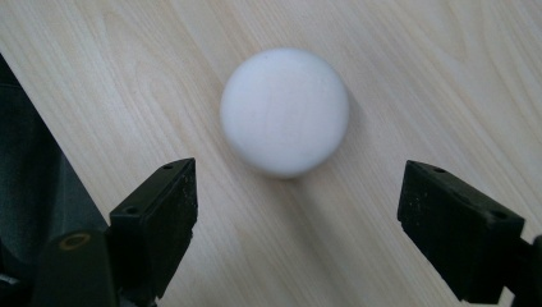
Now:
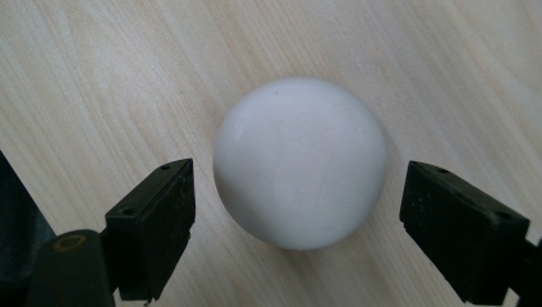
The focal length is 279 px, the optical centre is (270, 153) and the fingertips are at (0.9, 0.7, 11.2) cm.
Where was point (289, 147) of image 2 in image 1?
[275, 96]
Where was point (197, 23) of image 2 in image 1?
[204, 20]
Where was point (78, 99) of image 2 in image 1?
[111, 83]
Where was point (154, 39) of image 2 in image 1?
[170, 32]
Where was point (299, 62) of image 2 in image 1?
[283, 45]
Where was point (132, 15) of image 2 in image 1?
[153, 16]
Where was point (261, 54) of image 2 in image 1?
[253, 41]
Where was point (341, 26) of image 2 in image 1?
[313, 19]
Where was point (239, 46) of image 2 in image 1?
[237, 36]
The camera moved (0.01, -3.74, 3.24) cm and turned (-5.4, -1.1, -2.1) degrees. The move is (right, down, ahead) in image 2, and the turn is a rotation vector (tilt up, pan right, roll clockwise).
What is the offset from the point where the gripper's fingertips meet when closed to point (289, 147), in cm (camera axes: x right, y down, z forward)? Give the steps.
Same point in image 1: (275, 96)
Lens distortion: small
With the camera's turn undone = (275, 96) rotated by (5.4, 1.1, 2.1) degrees = (283, 68)
Parallax in y = 68 - 147 = -79 px
Pixels from centre = 68 - 153 = -85 px
Depth = (focal length · move down - pixels from centre · move ahead) / parallax = (279 · (-3.74) - (-85) · 3.24) / (-79) = (-1043.46 - (-275.4)) / (-79) = -768.06 / (-79) = 9.7 cm
Right of the camera = (x - centre x) · depth / focal length = (289 - 270) · 9.7 / 279 = 0.7 cm
Down from the camera = (y - centre y) · depth / focal length = (147 - 153) · 9.7 / 279 = -0.2 cm
Offset = (right, down, depth) - fingertips = (0.7, -0.2, 9.7) - (0.9, 0.7, 11.2) = (-0.2, -0.9, -1.5) cm
Between the fingers? maybe
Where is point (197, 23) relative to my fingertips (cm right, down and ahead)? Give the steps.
Same point in image 1: (204, 20)
Lens distortion: small
With the camera's turn undone = (204, 20) rotated by (5.4, 1.1, 2.1) degrees = (212, -16)
Parallax in y = -16 - 23 = -39 px
Pixels from centre = -16 - 153 = -169 px
Depth = (focal length · move down - pixels from centre · move ahead) / parallax = (279 · (-3.74) - (-169) · 3.24) / (-39) = (-1043.46 - (-547.56)) / (-39) = -495.9 / (-39) = 12.7 cm
Right of the camera = (x - centre x) · depth / focal length = (197 - 270) · 12.7 / 279 = -3.3 cm
Down from the camera = (y - centre y) · depth / focal length = (23 - 153) · 12.7 / 279 = -5.9 cm
Offset = (right, down, depth) - fingertips = (-3.3, -5.9, 12.7) - (0.9, 0.7, 11.2) = (-4.2, -6.6, 1.5) cm
Between the fingers? no
